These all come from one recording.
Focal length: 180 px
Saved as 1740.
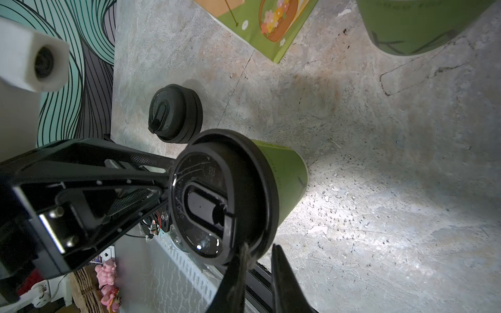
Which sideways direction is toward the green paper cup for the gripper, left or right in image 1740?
right

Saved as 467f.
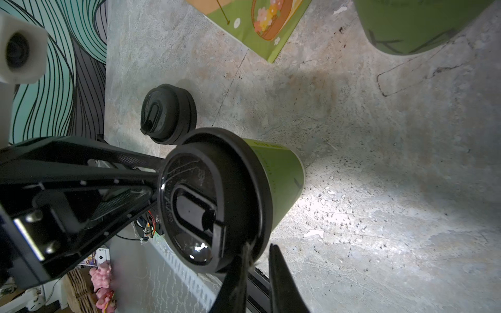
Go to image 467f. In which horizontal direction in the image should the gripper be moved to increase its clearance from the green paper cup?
left

